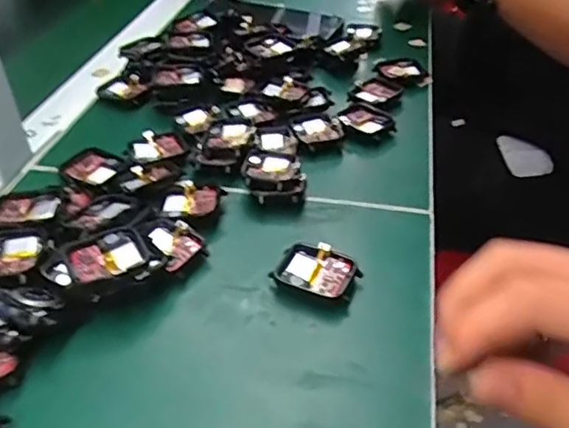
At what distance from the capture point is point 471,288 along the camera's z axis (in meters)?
0.23

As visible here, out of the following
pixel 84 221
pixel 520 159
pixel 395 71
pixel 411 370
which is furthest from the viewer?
pixel 520 159

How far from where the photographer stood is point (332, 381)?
286mm

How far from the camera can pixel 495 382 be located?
220 mm

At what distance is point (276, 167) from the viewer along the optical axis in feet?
1.33

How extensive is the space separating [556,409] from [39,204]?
0.31m

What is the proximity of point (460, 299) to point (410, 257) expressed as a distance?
118 millimetres

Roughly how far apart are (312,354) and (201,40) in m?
0.34

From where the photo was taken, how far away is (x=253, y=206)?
39.3 centimetres

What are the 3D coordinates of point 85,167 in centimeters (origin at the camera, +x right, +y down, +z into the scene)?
(-14.5, -3.4, 41.7)

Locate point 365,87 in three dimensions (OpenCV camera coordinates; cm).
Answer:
(7.3, -11.3, 51.3)

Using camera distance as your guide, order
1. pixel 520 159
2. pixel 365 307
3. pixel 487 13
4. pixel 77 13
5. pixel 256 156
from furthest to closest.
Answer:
pixel 77 13 → pixel 520 159 → pixel 487 13 → pixel 256 156 → pixel 365 307

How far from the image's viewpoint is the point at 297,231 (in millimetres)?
372

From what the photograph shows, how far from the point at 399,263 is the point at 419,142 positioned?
0.471 ft

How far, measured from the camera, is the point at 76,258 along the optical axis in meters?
0.32

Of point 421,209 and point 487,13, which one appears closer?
point 421,209

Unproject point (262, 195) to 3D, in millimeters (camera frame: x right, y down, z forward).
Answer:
(-15, -12, 380)

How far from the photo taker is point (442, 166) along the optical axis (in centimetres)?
81.4

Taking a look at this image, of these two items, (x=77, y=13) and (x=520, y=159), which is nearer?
(x=520, y=159)

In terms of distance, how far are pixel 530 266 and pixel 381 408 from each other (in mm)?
102

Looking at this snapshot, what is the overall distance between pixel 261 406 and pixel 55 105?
35.8 cm

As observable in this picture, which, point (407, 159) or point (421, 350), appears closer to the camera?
point (421, 350)

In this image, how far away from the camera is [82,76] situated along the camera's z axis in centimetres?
55.6
